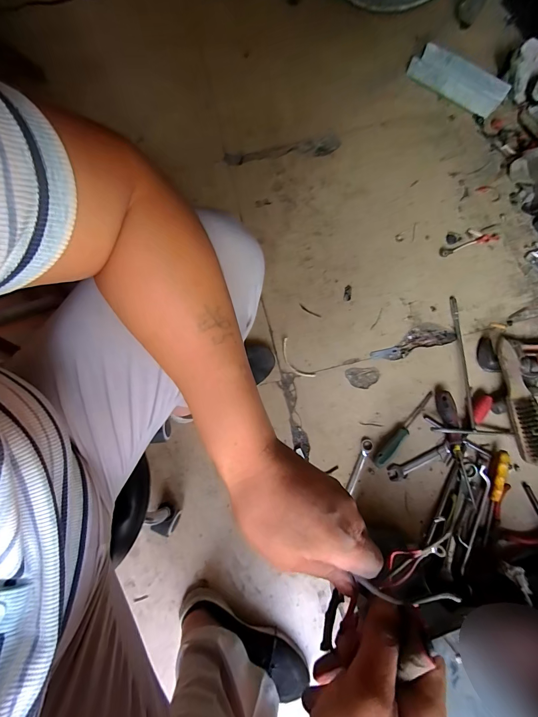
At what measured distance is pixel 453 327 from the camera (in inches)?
27.64

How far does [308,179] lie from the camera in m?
0.79

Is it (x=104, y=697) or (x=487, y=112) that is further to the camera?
(x=487, y=112)

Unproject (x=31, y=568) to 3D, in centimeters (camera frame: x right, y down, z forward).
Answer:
(-14.1, 12.5, 18.8)

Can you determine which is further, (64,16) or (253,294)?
(64,16)

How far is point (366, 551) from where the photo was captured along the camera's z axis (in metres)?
0.21

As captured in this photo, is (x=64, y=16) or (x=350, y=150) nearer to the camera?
(x=350, y=150)

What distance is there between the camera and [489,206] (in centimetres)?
77.0

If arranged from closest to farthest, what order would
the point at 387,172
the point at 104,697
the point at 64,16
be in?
the point at 104,697
the point at 387,172
the point at 64,16

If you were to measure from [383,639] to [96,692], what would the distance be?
0.29 m

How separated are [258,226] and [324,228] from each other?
159mm

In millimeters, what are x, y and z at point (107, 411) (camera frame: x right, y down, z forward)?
(-160, 53, 313)

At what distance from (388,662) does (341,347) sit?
0.56 m

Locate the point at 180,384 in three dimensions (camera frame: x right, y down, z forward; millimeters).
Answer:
(-59, 17, 212)

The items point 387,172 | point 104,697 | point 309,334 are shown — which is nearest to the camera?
point 104,697

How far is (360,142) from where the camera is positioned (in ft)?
2.66

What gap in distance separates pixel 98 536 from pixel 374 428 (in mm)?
519

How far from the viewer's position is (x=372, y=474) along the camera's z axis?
2.096ft

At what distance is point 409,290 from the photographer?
28.51 inches

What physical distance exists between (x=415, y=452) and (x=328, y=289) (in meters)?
0.40

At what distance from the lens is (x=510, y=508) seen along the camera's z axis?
62.0 centimetres

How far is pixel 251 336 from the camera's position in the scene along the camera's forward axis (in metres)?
0.71

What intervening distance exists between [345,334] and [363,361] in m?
0.07
